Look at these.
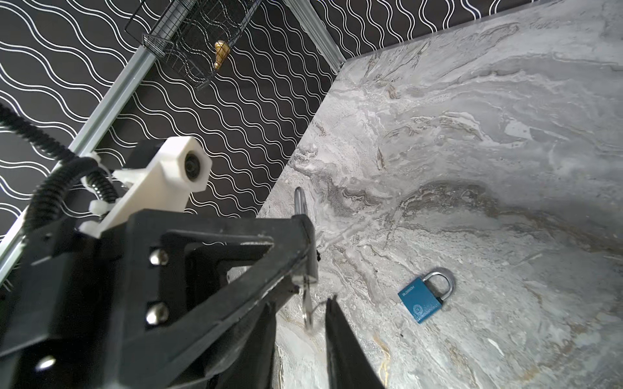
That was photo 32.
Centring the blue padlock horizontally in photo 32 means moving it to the left.
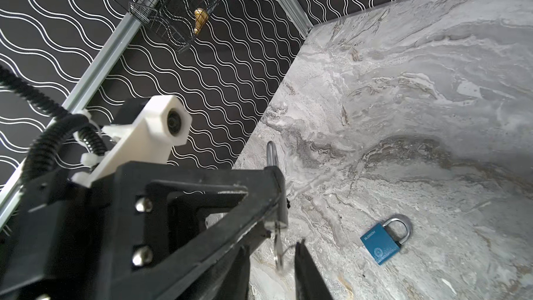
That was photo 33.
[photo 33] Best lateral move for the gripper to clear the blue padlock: left.
